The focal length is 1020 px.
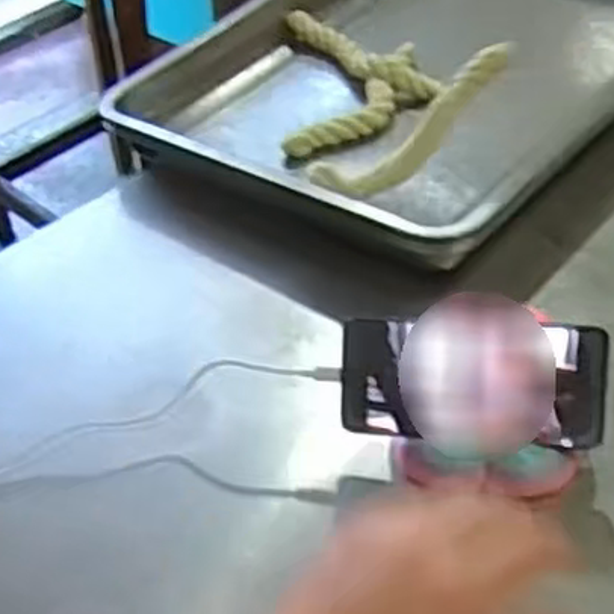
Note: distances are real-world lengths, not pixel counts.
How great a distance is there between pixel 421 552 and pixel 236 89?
0.739 metres

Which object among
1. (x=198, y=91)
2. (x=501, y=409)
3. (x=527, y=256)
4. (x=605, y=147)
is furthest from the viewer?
(x=198, y=91)

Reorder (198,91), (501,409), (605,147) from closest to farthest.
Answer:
(501,409)
(605,147)
(198,91)

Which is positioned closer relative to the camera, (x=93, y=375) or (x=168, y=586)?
(x=168, y=586)

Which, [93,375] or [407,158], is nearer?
[93,375]

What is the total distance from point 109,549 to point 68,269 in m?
0.282

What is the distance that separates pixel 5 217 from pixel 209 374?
1.608 m

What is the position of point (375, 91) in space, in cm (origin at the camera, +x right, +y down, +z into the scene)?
(6.7, -21.1, 101.5)

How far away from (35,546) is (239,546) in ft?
0.464

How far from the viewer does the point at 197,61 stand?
3.541ft

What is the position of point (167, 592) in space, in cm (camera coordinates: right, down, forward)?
(-9.5, 19.3, 68.2)

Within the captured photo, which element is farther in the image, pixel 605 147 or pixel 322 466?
pixel 605 147

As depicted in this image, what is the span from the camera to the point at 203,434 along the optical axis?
2.357 ft

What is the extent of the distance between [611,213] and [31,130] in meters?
2.051

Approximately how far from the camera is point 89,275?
862mm

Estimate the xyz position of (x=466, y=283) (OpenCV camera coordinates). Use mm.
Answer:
(125, -18, 817)

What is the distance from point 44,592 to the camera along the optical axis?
2.158ft

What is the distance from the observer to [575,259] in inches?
33.13

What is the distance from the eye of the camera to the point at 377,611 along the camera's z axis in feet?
1.421

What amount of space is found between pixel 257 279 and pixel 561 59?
1.695ft

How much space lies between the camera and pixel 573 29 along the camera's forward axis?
3.902ft

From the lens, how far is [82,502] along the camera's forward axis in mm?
690

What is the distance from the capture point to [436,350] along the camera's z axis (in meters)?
0.659
